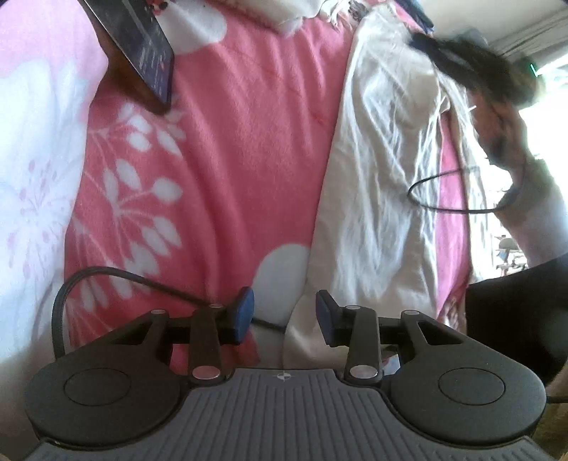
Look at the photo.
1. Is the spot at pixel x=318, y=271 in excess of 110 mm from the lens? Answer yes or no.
yes
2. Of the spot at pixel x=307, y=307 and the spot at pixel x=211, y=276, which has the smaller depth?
the spot at pixel x=211, y=276
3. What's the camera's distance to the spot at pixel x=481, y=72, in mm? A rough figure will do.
approximately 198 mm
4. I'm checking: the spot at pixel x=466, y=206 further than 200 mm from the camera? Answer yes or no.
yes
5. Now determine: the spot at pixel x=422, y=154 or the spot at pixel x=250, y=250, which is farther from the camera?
the spot at pixel x=422, y=154
